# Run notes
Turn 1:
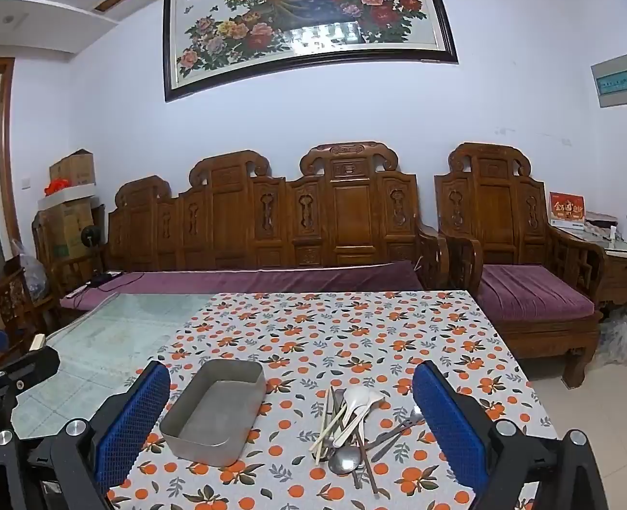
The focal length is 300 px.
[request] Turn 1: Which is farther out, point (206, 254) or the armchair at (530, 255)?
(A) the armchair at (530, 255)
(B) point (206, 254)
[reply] B
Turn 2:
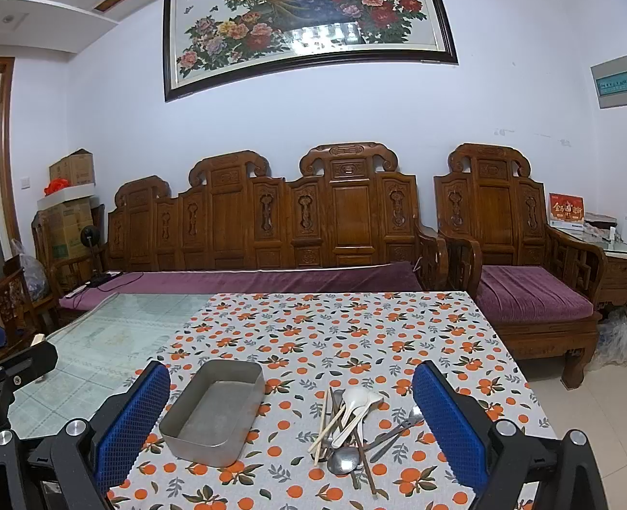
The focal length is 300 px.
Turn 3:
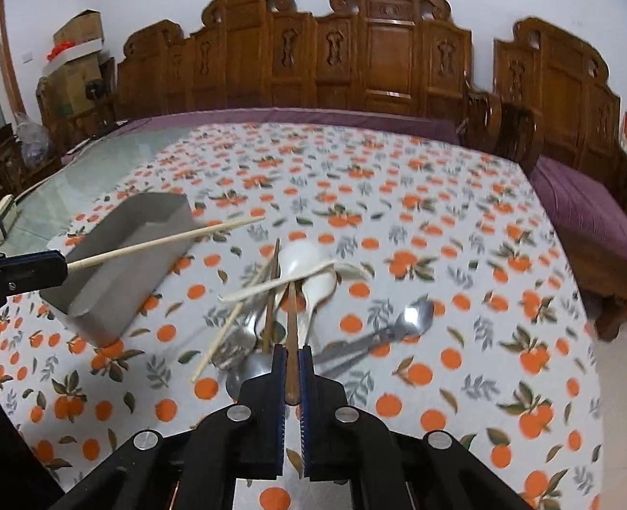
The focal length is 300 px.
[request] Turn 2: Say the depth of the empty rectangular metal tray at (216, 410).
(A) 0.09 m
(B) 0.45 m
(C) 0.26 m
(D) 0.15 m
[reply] B
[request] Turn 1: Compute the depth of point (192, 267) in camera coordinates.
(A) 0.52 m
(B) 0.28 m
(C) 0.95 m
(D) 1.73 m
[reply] D
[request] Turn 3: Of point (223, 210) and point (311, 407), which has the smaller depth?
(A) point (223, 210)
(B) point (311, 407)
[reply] B
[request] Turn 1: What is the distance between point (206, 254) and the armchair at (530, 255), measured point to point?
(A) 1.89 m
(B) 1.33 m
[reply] A
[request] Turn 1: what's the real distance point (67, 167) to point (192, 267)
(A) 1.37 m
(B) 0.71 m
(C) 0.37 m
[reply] A
